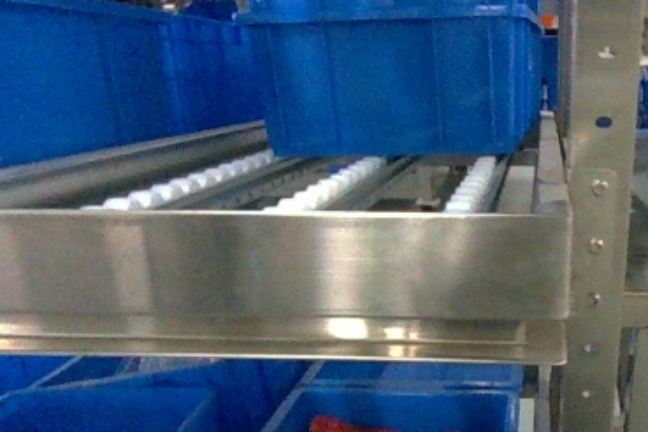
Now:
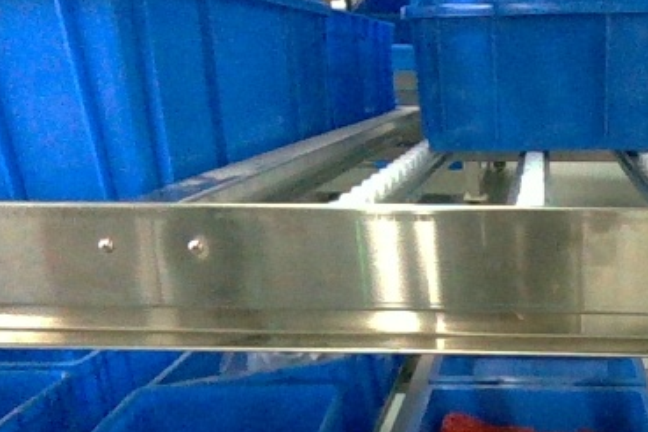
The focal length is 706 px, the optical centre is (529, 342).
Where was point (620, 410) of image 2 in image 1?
[491, 413]
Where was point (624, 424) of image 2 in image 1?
[495, 427]
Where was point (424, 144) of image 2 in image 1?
[266, 150]
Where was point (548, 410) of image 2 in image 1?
[419, 413]
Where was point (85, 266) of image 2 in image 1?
out of view
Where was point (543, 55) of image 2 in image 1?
[374, 60]
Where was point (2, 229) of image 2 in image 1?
out of view
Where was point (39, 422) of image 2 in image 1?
out of view
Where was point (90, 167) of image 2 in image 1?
out of view
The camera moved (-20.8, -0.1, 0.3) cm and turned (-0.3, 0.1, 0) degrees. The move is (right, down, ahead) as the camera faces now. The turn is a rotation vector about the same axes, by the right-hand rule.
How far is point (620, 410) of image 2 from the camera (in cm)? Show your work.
Same point in image 1: (491, 413)
Lens distortion: small
Without the rotation = (491, 413) rotated by (0.3, -0.1, 0) degrees = (490, 409)
Shift in x = 490 - 620 = -130 px
Pixels from centre = 490 - 529 = -39 px
Depth = (focal length * move right - pixels from centre * move ahead) / shift = (706 * (-20.8) - (-39) * 0.3) / (-130) = (-14684.8 - (-11.7)) / (-130) = -14673.1 / (-130) = 112.9 cm
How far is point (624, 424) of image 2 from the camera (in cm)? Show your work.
Same point in image 1: (495, 427)
Lens distortion: small
Without the rotation = (495, 427) rotated by (0.3, -0.1, 0) degrees = (494, 423)
Shift in x = 494 - 624 = -130 px
Pixels from centre = 494 - 529 = -35 px
Depth = (focal length * move right - pixels from centre * move ahead) / shift = (706 * (-20.8) - (-35) * 0.3) / (-130) = (-14684.8 - (-10.5)) / (-130) = -14674.3 / (-130) = 112.9 cm
